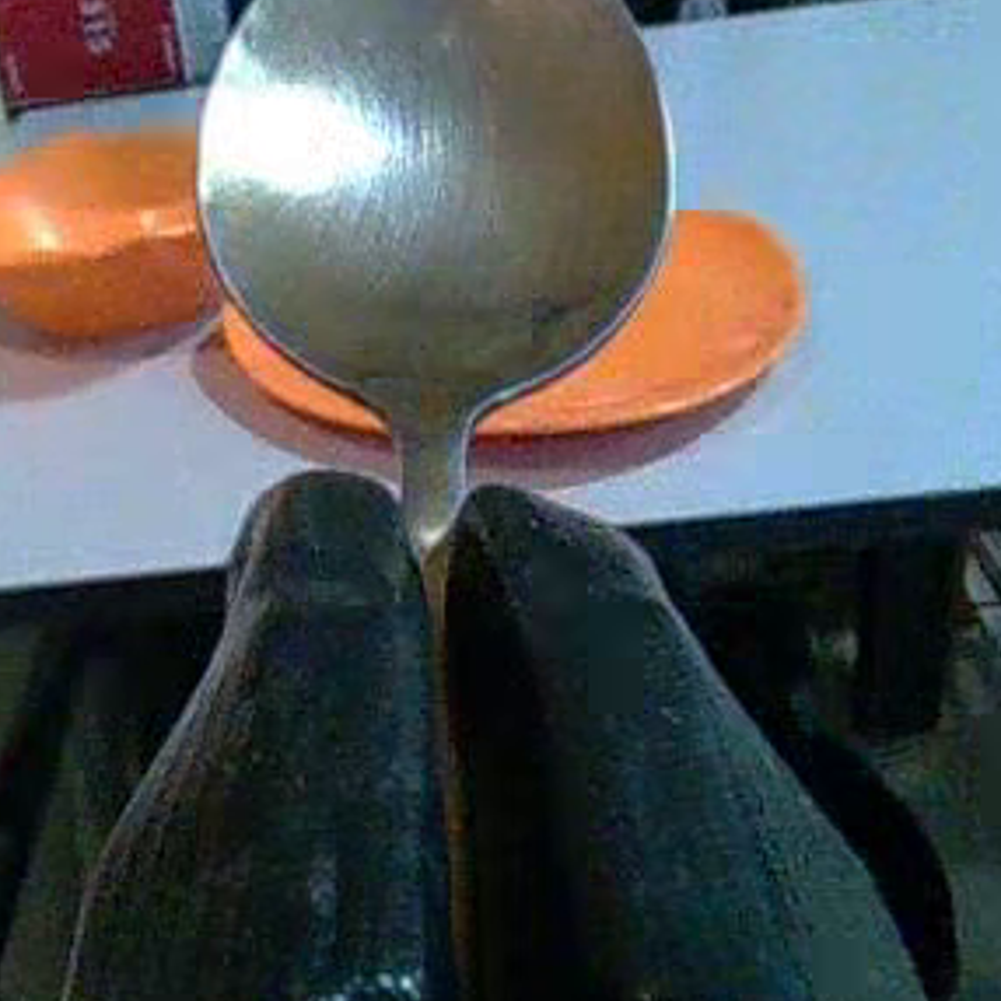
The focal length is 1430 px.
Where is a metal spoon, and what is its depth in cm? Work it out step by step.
Pixel: (432, 169)
Endpoints: (248, 324), (629, 16)
Size in pixels = √((629 − 248)² + (324 − 16)²) = 490 px
Physical size ≈ 4.4 cm
Depth = focal length × physical size / size in pixels = 1430 × 4.4 / 490 = 12.8 cm
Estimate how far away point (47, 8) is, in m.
1.062
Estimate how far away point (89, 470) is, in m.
0.511
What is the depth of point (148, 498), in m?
0.486
